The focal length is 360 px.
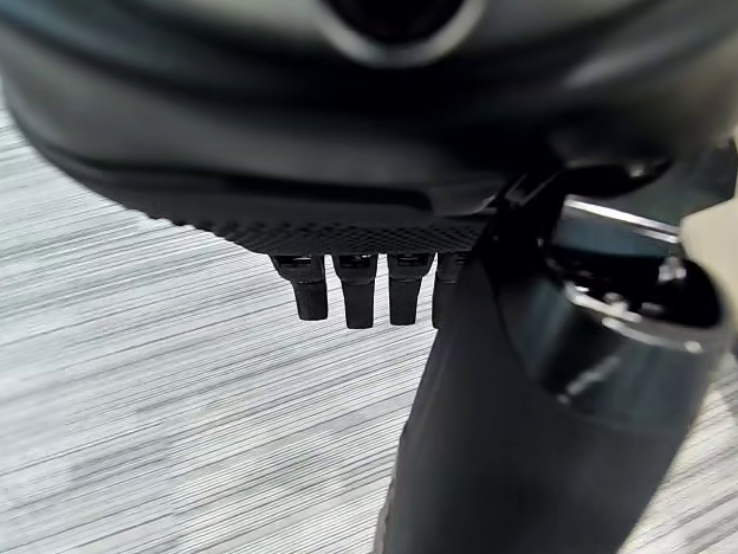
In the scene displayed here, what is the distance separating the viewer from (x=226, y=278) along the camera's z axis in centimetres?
60.8

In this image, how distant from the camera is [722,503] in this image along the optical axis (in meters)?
0.526

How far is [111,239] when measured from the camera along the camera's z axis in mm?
620

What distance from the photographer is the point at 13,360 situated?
0.573m

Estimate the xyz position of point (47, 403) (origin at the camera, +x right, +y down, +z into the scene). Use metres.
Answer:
(-0.490, 0.193, 0.560)

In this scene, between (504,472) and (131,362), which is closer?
(504,472)

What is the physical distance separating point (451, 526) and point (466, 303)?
0.048 m

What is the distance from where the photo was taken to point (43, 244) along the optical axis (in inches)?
24.30

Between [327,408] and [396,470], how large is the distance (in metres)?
0.499

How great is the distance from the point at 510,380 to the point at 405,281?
3.12 inches

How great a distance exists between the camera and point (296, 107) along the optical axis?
0.050m

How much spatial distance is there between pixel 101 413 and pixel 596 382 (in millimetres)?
700

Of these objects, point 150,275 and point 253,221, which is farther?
point 150,275

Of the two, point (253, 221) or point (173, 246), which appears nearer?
point (253, 221)

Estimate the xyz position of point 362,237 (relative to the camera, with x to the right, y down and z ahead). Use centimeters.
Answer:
(-0.1, -0.9, 8.4)

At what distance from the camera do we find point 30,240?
619 mm

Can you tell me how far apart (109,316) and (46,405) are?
6.16 inches

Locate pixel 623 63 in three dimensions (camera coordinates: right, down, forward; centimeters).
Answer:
(3.2, -2.6, 4.4)

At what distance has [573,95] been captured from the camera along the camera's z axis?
0.048 metres

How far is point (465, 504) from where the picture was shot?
0.227ft

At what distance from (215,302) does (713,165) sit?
627 millimetres
